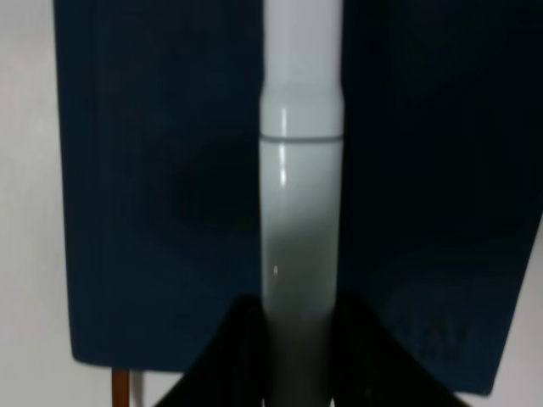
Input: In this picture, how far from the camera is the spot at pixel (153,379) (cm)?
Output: Somewhere near 21.9 centimeters.
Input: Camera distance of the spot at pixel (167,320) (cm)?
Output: The depth is 18.9 centimeters.
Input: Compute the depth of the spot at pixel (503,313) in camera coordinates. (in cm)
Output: 18.7 centimeters or so.
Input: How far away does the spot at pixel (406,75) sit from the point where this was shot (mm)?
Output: About 158 millimeters.
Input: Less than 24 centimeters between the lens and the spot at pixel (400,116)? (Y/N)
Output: Y
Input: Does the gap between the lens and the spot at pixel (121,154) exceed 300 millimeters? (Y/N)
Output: N
